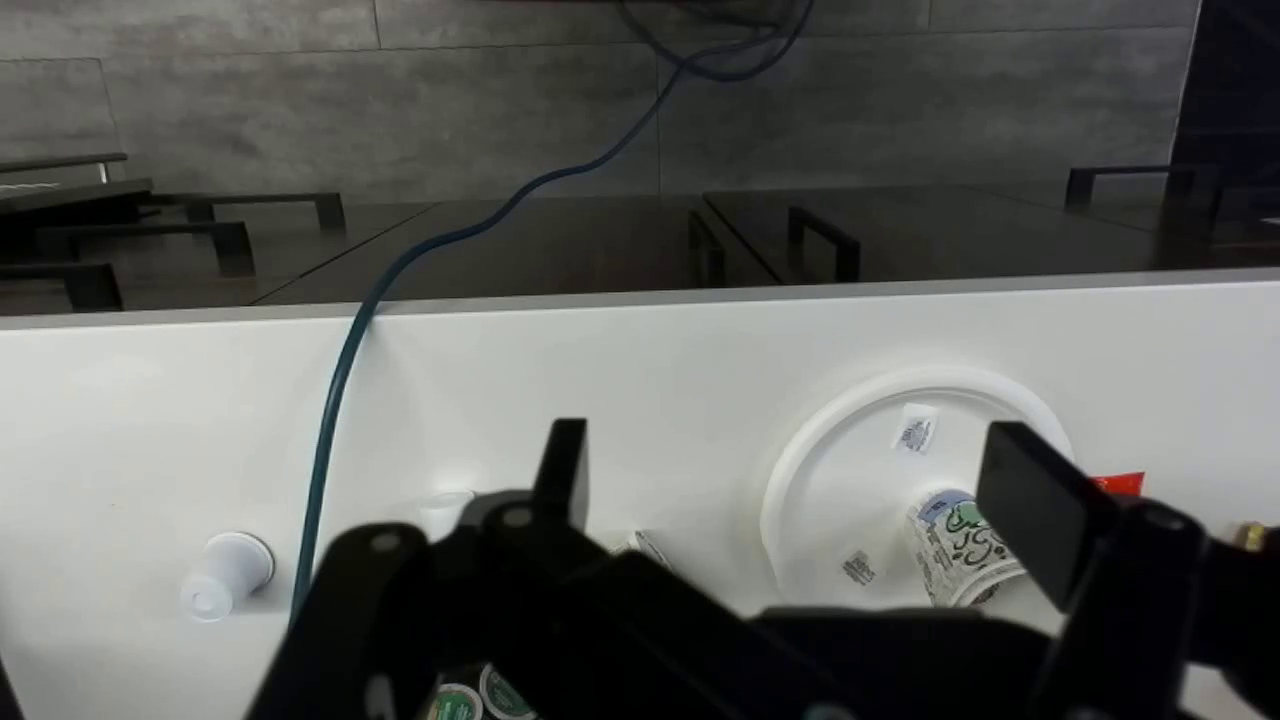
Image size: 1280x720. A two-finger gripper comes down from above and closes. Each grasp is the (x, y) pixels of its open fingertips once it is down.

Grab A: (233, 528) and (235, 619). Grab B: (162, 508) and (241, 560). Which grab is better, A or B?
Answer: A

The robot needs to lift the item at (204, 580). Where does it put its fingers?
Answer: [[188, 549], [266, 598]]

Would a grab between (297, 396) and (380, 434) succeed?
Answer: Yes

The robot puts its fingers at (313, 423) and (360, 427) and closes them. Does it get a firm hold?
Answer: Yes

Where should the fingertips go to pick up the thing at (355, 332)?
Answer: [[312, 427], [359, 436]]

